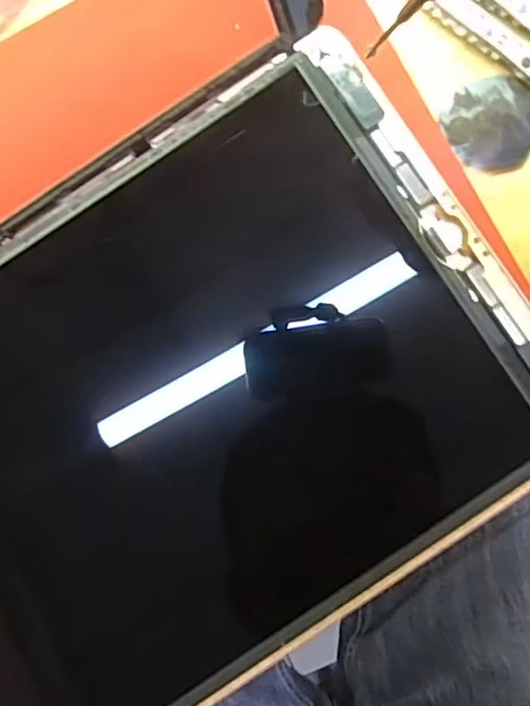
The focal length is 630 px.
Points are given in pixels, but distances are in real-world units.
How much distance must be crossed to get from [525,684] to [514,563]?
0.07 meters

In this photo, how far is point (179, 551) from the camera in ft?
3.89

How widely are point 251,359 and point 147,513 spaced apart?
2.593 ft

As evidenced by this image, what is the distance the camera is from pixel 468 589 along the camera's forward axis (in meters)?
0.40

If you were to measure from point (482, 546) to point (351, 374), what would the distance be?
14.1cm

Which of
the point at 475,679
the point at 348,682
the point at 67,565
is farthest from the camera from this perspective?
the point at 67,565

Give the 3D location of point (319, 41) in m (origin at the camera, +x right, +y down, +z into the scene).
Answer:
(0.019, -0.107, 0.216)

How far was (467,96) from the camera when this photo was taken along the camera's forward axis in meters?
0.23

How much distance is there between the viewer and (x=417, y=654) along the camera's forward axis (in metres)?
0.41

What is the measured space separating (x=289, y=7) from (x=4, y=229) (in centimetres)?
12.0

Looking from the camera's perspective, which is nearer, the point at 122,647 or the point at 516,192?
the point at 516,192

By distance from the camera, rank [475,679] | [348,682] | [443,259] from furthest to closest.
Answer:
1. [348,682]
2. [475,679]
3. [443,259]

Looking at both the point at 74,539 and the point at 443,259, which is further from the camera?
the point at 74,539

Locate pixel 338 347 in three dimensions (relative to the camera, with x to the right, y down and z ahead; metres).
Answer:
(0.052, -0.004, 0.451)

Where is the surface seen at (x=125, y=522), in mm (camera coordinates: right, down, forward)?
(-251, 306, 1145)

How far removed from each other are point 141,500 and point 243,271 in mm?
492

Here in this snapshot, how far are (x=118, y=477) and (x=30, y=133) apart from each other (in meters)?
0.97

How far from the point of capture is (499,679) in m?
0.39

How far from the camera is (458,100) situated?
22.9 centimetres

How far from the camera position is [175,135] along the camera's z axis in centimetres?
21.8

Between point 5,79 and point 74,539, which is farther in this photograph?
point 74,539

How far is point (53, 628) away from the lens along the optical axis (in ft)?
3.48

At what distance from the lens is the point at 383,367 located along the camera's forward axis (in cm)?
45.0
